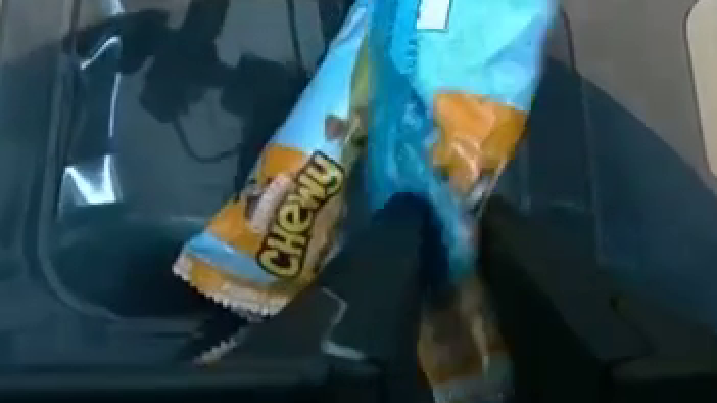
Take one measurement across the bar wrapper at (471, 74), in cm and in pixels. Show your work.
Real size ≈ 2.8 cm
Endpoints: (371, 65), (538, 81)
Size in the image = sqrt((538 - 371)^2 + (81 - 65)^2) = 168 px
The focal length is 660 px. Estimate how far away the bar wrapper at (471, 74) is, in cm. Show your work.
Depth = focal length * real size / size in the image = 660 * 2.8 / 168 = 11.0 cm
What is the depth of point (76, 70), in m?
0.192
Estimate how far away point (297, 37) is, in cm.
21.5
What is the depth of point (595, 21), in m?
0.239
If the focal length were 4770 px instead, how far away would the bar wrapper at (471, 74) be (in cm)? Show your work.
Depth = focal length * real size / size in the image = 4770 * 2.8 / 168 = 79.5 cm
